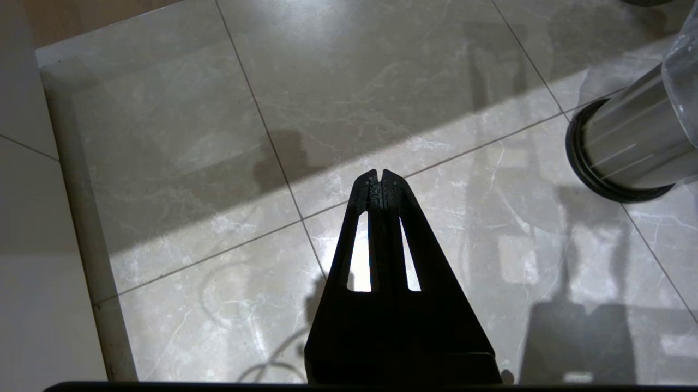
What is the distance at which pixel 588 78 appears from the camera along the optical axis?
801 millimetres

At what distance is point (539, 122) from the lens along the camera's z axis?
30.35 inches

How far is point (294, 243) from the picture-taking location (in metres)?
0.699

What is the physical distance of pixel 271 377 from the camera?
24.96 inches

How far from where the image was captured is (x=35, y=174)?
0.563 m

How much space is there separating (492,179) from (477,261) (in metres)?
0.174

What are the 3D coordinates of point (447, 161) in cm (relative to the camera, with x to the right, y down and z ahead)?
(20.9, -8.8, 74.8)

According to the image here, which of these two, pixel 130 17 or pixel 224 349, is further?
pixel 130 17

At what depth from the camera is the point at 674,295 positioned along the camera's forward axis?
0.676 meters

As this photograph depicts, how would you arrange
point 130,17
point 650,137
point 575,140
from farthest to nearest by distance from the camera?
point 130,17
point 575,140
point 650,137

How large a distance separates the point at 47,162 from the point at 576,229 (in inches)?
38.77

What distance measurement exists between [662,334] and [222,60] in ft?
3.473

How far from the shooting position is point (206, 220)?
0.711m

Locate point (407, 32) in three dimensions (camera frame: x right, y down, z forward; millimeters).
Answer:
(140, -404, 838)

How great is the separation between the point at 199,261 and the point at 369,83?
521 mm

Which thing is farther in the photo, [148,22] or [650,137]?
[148,22]

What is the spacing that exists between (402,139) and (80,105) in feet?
2.343

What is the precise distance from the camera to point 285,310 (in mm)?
664

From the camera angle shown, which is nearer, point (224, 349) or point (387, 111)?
point (224, 349)

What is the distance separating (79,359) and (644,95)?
3.165ft

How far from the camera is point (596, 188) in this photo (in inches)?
28.32

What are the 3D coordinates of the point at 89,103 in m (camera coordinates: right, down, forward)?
(-0.577, -0.224, 0.786)

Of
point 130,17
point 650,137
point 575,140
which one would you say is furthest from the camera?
point 130,17
